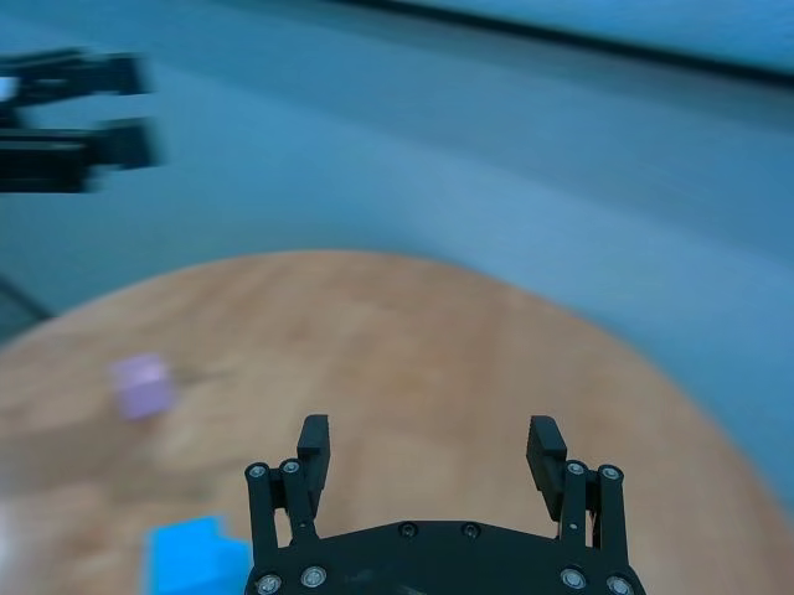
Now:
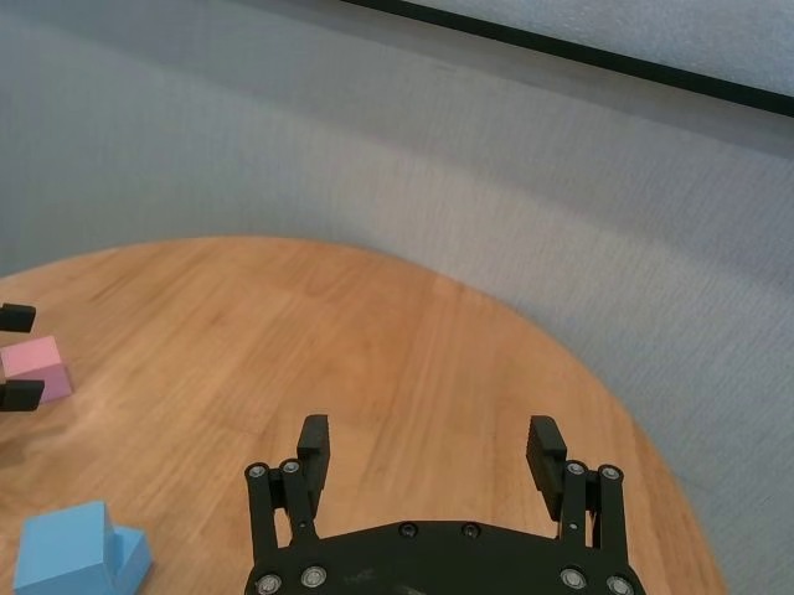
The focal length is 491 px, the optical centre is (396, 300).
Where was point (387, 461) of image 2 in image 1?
[470, 479]
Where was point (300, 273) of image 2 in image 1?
[374, 286]
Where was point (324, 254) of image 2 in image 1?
[396, 267]
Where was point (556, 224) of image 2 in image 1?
[638, 232]
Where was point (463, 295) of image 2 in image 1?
[538, 306]
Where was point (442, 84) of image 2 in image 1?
[514, 94]
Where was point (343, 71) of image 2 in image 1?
[412, 85]
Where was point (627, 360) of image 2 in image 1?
[718, 372]
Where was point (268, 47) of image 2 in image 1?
[339, 66]
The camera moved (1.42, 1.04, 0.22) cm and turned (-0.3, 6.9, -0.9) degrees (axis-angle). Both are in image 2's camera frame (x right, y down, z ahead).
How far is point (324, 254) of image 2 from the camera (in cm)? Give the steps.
Same point in image 1: (396, 267)
Lens distortion: small
With the camera's turn undone = (396, 267) rotated by (0.3, -6.9, 0.9) degrees = (337, 264)
Disparity in x = 337 - 324 = 13 px
Pixels from centre = 337 - 396 = -59 px
Depth = (focal length * move right - pixels from centre * move ahead) / disparity = (491 * 1.42 - (-59) * 0.22) / 13 = (697.22 - (-12.98)) / 13 = 710.2 / 13 = 54.6 cm
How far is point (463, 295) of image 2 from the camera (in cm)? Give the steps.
Same point in image 1: (538, 306)
Lens distortion: small
With the camera's turn undone = (538, 306) rotated by (0.3, -6.9, 0.9) degrees = (476, 305)
Disparity in x = 476 - 463 = 13 px
Pixels from centre = 476 - 396 = 80 px
Depth = (focal length * move right - pixels from centre * move ahead) / disparity = (491 * 1.42 - 80 * 0.22) / 13 = (697.22 - 17.6) / 13 = 679.62 / 13 = 52.3 cm
